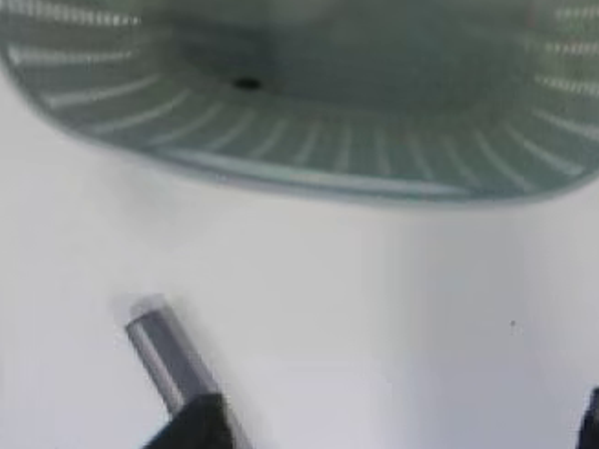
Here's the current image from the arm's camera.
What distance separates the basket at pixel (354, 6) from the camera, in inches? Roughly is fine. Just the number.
11
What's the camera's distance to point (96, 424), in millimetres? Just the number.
303
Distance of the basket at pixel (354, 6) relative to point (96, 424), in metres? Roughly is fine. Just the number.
0.16
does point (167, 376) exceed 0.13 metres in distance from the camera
yes
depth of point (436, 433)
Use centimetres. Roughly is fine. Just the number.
29
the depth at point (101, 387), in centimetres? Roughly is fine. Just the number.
30
